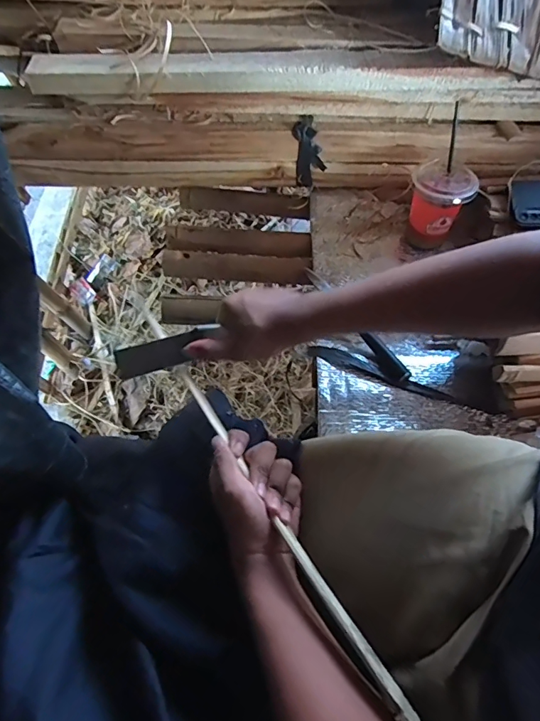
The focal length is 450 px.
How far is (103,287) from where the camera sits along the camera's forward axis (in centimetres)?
123.1

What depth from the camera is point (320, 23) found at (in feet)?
2.04

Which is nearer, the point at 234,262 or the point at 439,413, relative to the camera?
the point at 439,413

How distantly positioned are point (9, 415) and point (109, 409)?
2.166 feet

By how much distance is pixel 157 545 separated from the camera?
434mm

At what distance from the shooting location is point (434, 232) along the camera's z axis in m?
0.65

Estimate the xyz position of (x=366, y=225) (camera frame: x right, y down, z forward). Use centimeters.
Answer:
(15.5, -21.6, 72.3)

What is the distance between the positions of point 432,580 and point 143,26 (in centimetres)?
72.7

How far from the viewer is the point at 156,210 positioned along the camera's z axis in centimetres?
129.3

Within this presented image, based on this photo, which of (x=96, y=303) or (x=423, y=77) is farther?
(x=96, y=303)

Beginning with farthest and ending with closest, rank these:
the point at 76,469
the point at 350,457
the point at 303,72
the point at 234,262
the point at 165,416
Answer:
the point at 165,416
the point at 234,262
the point at 303,72
the point at 76,469
the point at 350,457

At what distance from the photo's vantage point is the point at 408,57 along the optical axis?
1.963ft

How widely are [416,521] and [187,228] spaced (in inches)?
21.11

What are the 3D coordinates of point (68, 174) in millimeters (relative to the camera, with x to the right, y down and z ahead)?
(-308, -284, 689)

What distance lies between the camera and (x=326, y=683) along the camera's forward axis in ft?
1.10

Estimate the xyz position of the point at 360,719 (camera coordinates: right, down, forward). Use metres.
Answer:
(0.064, 0.253, 0.319)

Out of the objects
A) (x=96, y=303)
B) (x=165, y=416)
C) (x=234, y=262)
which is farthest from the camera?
(x=96, y=303)

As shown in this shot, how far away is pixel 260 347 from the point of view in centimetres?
47.0

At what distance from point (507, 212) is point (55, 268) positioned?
3.560ft

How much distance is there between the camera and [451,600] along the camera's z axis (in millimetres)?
348

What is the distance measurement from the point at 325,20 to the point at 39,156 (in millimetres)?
448

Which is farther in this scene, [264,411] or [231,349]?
[264,411]

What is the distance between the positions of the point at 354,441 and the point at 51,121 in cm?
60.4
